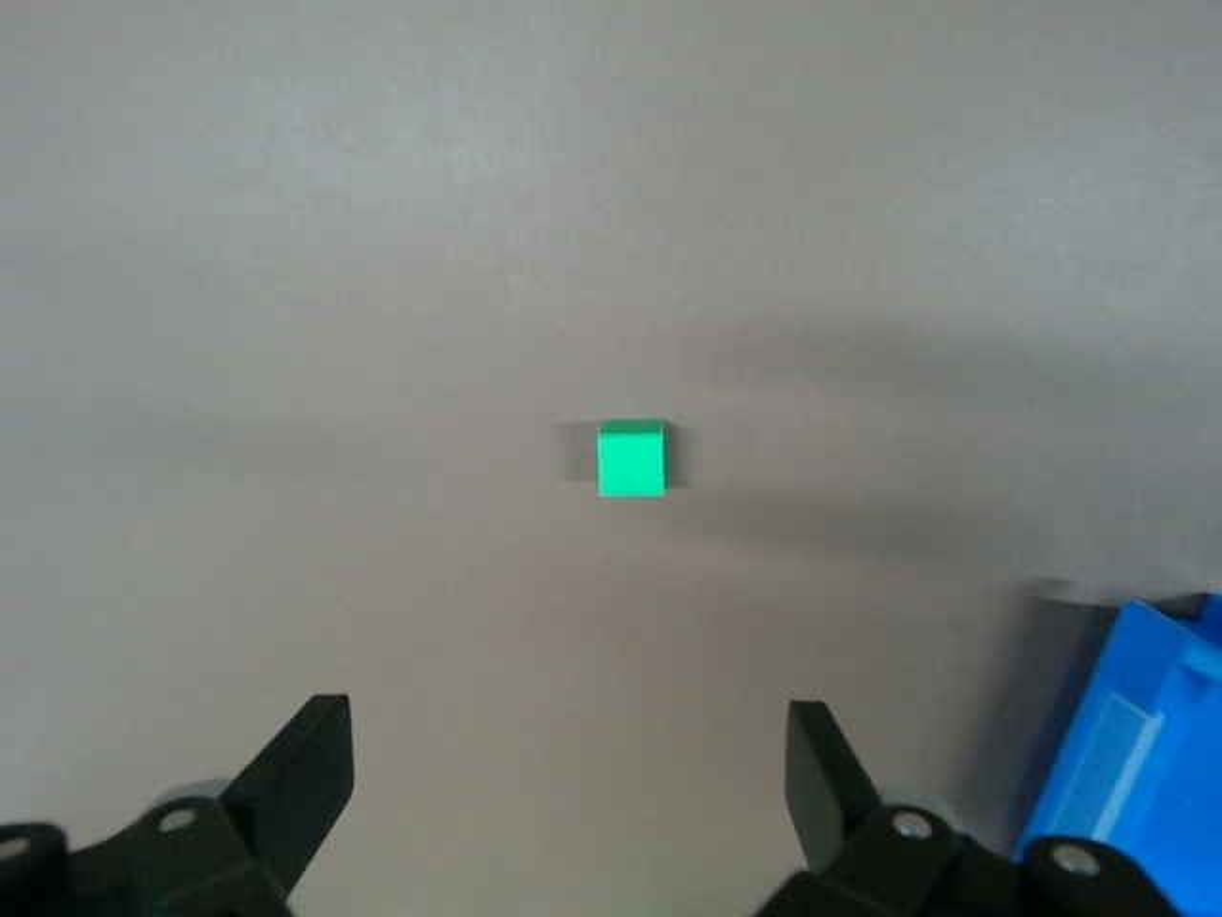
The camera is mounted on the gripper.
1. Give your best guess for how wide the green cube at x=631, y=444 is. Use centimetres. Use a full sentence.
The green cube at x=631, y=444 is approximately 3.4 cm in width.
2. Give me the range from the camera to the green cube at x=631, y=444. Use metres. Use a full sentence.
The green cube at x=631, y=444 lies at roughly 0.386 m from the camera.
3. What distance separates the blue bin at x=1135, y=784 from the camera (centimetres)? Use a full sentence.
The depth of the blue bin at x=1135, y=784 is 37.5 cm.
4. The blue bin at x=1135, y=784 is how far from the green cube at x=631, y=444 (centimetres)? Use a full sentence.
The vector from the green cube at x=631, y=444 to the blue bin at x=1135, y=784 has a length of 31.1 cm.
